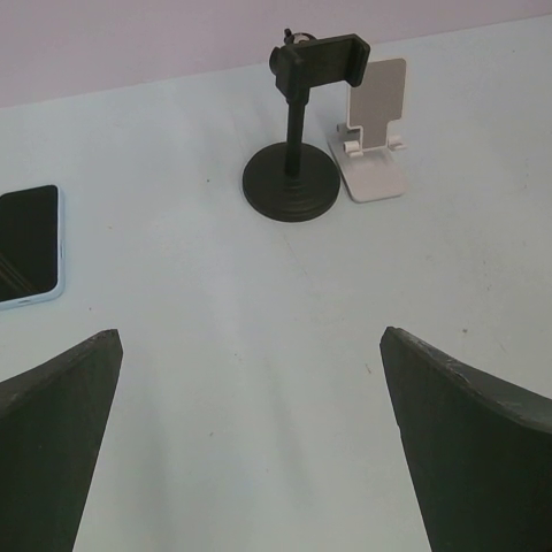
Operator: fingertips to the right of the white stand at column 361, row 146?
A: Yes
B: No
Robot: B: No
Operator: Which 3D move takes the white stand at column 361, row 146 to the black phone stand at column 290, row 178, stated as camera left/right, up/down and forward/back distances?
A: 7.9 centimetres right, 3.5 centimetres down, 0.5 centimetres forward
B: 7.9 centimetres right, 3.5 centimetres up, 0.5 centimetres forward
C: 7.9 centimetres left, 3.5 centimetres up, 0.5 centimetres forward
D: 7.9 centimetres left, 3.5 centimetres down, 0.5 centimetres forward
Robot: D: 7.9 centimetres left, 3.5 centimetres down, 0.5 centimetres forward
